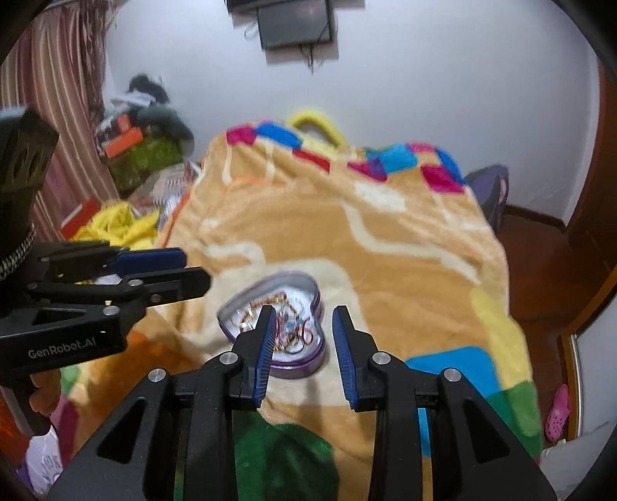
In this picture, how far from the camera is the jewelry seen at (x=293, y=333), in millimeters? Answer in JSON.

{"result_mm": 202}

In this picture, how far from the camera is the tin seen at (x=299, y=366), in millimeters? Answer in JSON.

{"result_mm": 172}

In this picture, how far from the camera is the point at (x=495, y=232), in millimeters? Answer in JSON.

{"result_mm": 1035}

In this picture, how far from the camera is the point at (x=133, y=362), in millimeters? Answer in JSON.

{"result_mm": 170}

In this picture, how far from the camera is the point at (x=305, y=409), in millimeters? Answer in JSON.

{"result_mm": 158}

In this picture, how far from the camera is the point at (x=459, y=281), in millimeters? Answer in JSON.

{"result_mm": 235}

